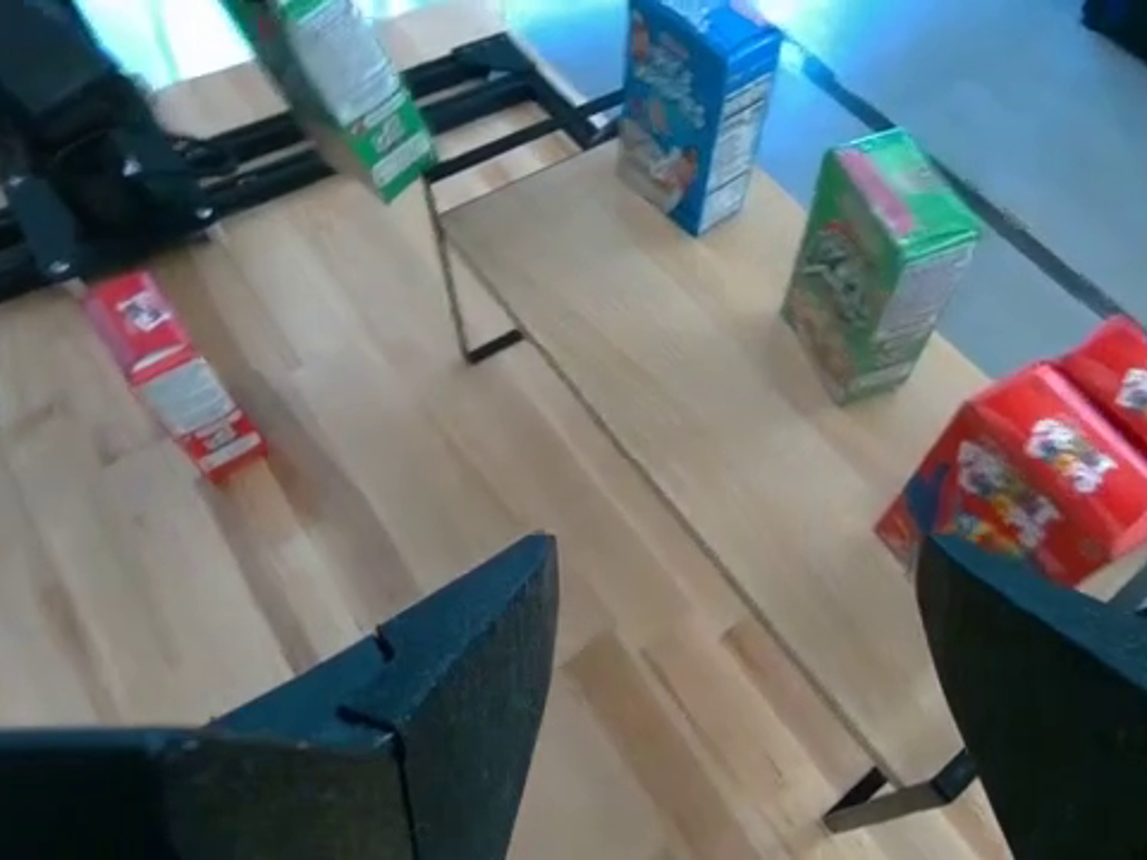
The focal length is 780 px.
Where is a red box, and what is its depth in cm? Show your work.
Location: (173, 381)
Edge pixels: (107, 282), (235, 466)
Size in pixels = sqrt((235 - 107)^2 + (466 - 282)^2) = 224 px
Real size: about 13.5 cm
Depth = focal length * real size / size in pixels = 780 * 13.5 / 224 = 47.0 cm
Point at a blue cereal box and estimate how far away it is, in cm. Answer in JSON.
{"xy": [703, 46], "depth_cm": 38.3}
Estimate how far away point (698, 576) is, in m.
0.522
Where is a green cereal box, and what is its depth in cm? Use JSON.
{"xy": [890, 237], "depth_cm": 32.8}
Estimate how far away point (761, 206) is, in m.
0.498
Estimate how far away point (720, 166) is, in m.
0.435
